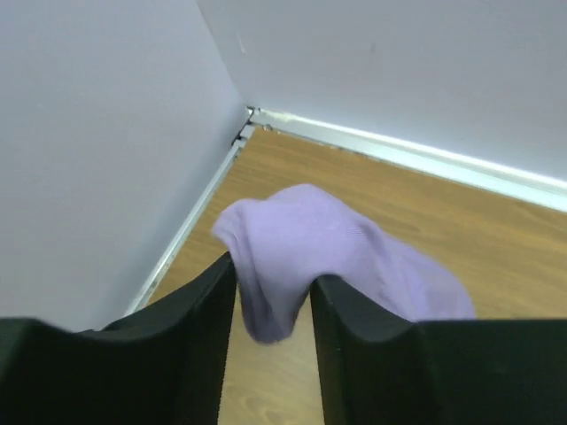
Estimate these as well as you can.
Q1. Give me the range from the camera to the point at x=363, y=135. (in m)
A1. 0.465 metres

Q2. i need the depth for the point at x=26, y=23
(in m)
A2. 0.274 metres

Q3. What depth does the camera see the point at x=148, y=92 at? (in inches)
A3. 15.5 inches

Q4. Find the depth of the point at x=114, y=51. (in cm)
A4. 34.3 centimetres

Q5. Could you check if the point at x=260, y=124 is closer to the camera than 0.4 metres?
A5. no

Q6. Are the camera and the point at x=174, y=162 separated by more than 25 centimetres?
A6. yes

